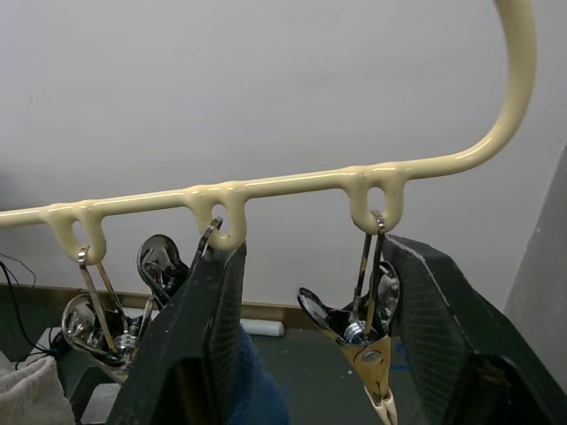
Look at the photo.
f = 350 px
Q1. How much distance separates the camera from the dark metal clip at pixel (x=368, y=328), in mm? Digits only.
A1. 102

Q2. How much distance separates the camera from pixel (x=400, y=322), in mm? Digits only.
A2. 84

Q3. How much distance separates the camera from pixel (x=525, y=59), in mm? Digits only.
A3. 81

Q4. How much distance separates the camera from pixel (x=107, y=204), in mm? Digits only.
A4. 103

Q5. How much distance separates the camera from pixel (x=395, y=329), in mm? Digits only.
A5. 104

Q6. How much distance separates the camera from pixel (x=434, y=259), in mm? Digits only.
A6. 79

